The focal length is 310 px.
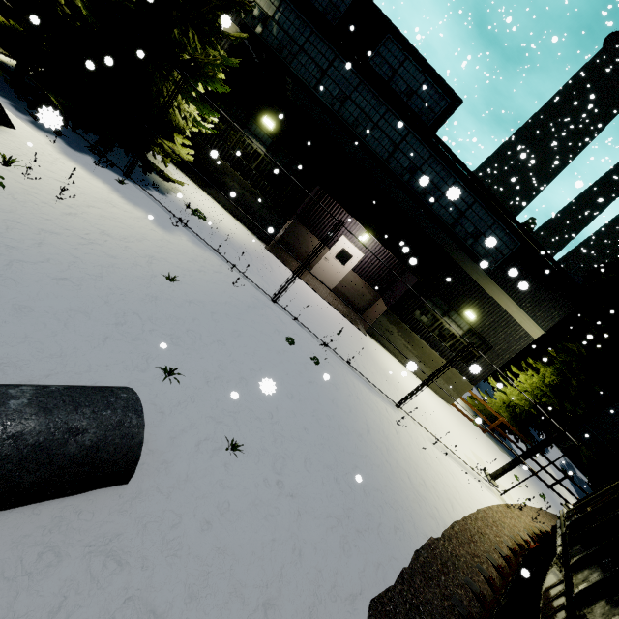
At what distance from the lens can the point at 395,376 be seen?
12727 mm

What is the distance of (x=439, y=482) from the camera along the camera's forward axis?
8195 mm

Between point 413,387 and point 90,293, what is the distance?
12.4 m

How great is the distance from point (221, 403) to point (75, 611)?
2.66 meters

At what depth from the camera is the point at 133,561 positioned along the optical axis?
8.73ft

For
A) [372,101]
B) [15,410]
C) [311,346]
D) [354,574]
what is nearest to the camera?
[15,410]

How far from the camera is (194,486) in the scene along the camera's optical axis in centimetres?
352

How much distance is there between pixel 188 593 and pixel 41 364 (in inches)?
107

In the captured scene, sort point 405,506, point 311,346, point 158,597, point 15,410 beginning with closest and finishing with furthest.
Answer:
point 15,410
point 158,597
point 405,506
point 311,346

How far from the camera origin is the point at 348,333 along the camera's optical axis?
12.7 meters

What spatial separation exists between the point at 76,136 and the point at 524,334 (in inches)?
717

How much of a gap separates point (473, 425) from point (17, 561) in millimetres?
18261

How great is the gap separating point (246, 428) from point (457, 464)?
8.63 metres

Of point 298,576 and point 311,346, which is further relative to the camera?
point 311,346

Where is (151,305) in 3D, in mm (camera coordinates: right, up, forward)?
(-2730, 75, 5344)

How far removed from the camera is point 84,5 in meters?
7.04

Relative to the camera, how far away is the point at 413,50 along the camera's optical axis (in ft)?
44.8

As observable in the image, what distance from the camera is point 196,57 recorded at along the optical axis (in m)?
8.50

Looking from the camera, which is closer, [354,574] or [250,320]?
[354,574]

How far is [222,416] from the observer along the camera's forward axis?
4.59 meters

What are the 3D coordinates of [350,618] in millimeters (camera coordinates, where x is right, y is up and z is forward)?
(484, -3637, 3643)

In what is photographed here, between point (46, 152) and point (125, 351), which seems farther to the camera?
point (46, 152)

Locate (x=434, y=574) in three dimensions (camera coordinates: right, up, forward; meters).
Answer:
(2.11, -4.46, 5.22)
